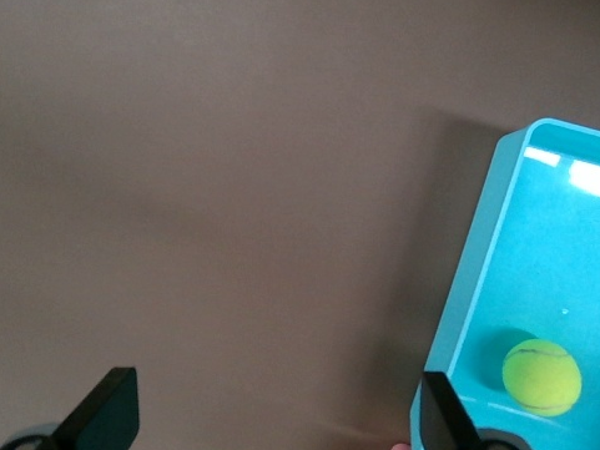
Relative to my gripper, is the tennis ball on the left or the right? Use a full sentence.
Compared with the jaws, the tennis ball is off to the right.
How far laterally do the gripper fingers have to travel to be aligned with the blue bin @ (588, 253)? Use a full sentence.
In the left-right direction, the blue bin is displaced from the claw by 27.4cm right.
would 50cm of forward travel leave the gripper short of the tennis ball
no
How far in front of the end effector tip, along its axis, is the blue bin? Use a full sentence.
Along the tool axis, the blue bin sits beyond the tool tip by 29.0cm.
